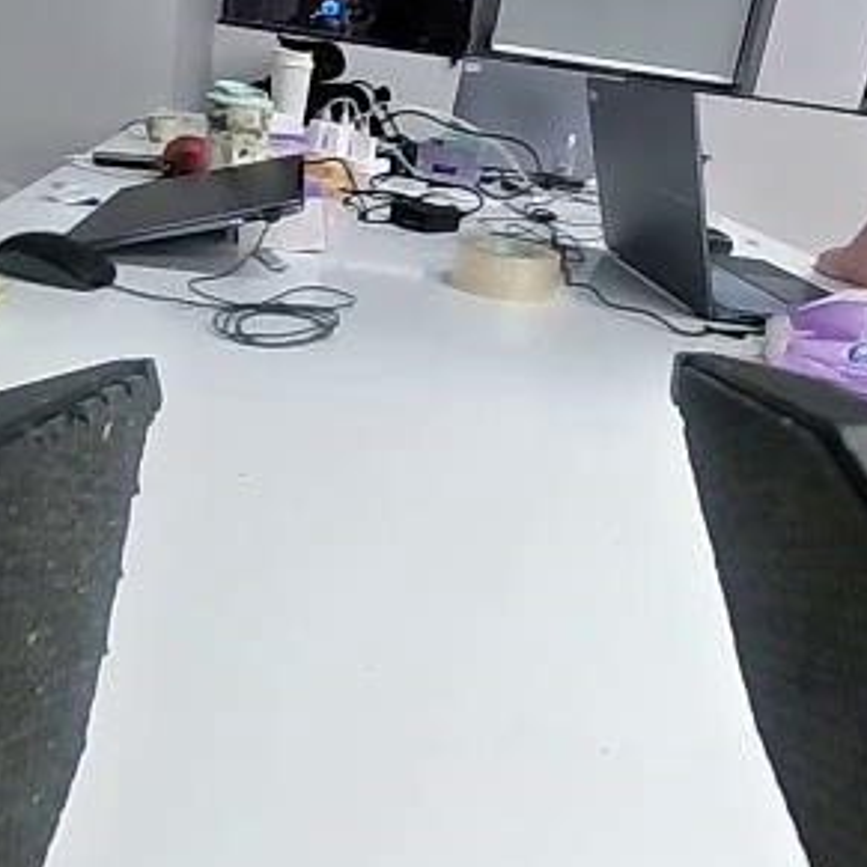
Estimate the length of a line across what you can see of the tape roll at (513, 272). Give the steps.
True size ≈ 11.4 cm
Edges: (453, 260), (562, 278)
Size in the image = √((562 - 453)² + (278 - 260)²) = 110 px
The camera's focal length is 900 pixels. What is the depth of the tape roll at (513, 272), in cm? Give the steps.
Depth = focal length · true size / size in the image = 900 · 11.4 / 110 = 93.3 cm
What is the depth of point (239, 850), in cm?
26.5
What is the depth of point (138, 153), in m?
1.36
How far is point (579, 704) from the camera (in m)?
0.35
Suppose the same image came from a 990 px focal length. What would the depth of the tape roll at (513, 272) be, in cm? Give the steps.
Depth = focal length · true size / size in the image = 990 · 11.4 / 110 = 102.6 cm
